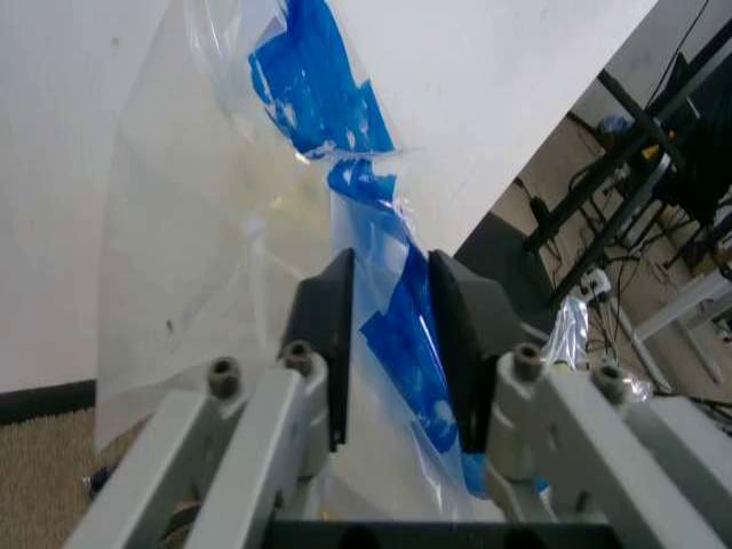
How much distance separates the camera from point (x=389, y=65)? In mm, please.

371 mm

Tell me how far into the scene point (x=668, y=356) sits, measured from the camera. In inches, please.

81.5 in

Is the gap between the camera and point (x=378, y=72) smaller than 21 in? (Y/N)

Y

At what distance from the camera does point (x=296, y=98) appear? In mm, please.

158 mm

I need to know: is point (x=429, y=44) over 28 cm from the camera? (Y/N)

Y

